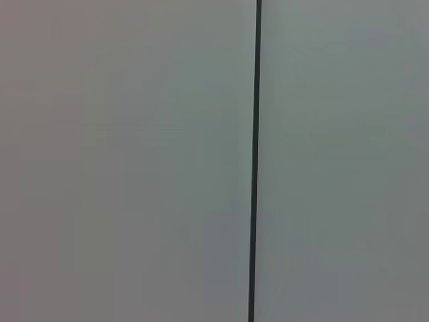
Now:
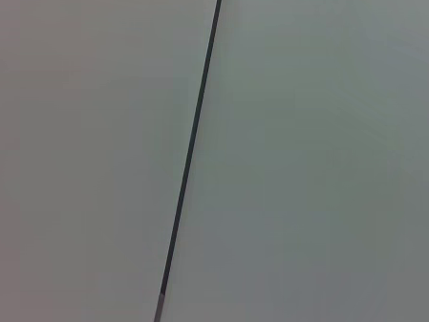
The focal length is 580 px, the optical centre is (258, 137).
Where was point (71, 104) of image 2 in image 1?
[118, 160]
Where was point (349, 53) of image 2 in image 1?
[413, 50]
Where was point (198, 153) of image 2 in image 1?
[263, 190]
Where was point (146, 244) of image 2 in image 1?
[223, 301]
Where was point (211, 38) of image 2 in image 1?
[256, 62]
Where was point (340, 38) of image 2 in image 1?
[400, 35]
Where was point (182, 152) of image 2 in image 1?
[246, 192]
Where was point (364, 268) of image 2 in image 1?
out of view
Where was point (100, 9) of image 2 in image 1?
[133, 52]
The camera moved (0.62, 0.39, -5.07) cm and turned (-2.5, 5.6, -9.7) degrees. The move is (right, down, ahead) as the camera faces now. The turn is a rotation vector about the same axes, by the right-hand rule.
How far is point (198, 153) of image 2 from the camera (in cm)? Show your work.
Match in image 1: (263, 190)
Lens distortion: small
Corrected for the turn = (263, 190) rotated by (2.5, -5.6, 9.7) degrees = (200, 160)
Parallax in y = 160 − 153 = 7 px, too small to triangulate
Depth ≈ 46.1 cm
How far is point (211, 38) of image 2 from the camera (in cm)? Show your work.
Match in image 1: (256, 62)
Lens distortion: small
Corrected for the turn = (256, 62) rotated by (2.5, -5.6, 9.7) degrees = (214, 32)
Parallax in y = 32 − 38 = -6 px, too small to triangulate
Depth ≈ 47.3 cm
